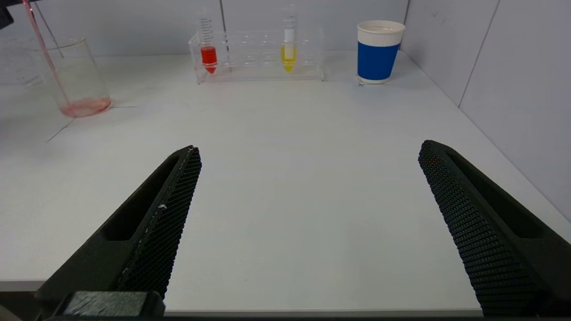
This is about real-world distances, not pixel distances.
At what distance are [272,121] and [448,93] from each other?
0.29 m

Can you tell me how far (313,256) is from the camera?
9.69 inches

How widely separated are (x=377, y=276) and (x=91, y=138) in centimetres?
40.4

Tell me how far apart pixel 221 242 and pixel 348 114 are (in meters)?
0.27

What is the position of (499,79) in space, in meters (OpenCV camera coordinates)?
(0.261, -0.104, 0.354)

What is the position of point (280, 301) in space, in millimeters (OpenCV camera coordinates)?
(-5, 102, 216)

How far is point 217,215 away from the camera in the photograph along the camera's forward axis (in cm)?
28.5

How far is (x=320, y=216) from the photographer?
28.1cm

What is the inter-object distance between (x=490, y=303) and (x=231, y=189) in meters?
0.26

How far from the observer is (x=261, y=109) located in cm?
45.2

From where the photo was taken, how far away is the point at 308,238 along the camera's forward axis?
0.26 meters

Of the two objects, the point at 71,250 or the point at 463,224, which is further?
the point at 71,250

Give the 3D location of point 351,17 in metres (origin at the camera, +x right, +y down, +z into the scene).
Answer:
(0.140, -0.321, 0.630)

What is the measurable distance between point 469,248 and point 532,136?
0.998ft

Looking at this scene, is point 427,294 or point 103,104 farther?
point 103,104

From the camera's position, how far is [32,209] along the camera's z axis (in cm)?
29.7

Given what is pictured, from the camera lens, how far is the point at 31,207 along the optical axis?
11.75 inches

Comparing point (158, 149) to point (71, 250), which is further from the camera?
point (158, 149)

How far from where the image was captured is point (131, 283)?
70mm

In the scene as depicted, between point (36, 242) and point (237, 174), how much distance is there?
0.639 ft

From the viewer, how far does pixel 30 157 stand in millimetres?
368

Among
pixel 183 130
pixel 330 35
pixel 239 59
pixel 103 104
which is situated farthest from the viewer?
pixel 330 35

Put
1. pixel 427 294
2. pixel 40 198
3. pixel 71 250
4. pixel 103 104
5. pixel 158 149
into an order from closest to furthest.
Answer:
pixel 427 294, pixel 71 250, pixel 40 198, pixel 158 149, pixel 103 104
